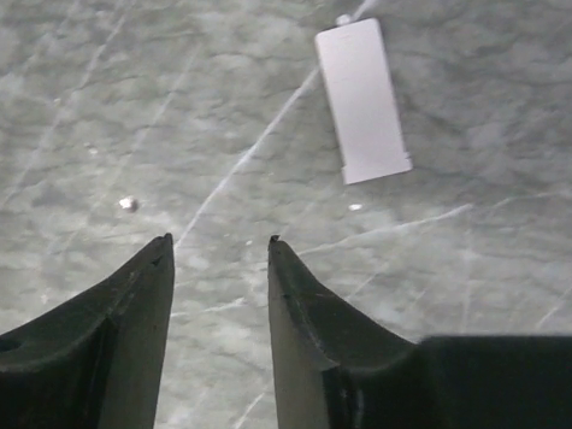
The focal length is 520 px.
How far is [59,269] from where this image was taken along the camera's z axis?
0.24 metres

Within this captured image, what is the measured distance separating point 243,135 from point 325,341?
0.488 feet

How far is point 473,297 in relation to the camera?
0.23 meters

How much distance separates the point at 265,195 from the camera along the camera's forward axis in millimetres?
223

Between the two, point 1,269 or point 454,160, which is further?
point 1,269

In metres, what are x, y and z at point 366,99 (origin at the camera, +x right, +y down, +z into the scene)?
(0.031, -0.045, 0.206)

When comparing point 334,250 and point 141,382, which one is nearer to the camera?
point 141,382

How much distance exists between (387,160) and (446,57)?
45 millimetres

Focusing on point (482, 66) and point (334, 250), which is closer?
point (482, 66)

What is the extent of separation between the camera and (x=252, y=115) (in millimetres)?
213

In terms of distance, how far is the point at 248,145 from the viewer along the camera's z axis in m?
0.22

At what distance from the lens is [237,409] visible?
259mm

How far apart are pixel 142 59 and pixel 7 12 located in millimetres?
61

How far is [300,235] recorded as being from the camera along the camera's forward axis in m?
0.23

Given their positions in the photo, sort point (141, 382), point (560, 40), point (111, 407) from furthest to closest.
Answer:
point (560, 40), point (141, 382), point (111, 407)

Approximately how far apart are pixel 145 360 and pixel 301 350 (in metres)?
0.05

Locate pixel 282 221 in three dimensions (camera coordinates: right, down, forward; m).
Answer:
(-0.002, 0.003, 0.227)

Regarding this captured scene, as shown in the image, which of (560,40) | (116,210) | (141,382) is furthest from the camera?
(116,210)

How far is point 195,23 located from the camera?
0.20 metres

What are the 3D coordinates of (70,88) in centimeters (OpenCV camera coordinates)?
(-9.2, -5.4, 21.3)

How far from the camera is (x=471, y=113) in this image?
8.21 inches

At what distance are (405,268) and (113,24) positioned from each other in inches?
6.26

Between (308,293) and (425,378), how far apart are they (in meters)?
0.07
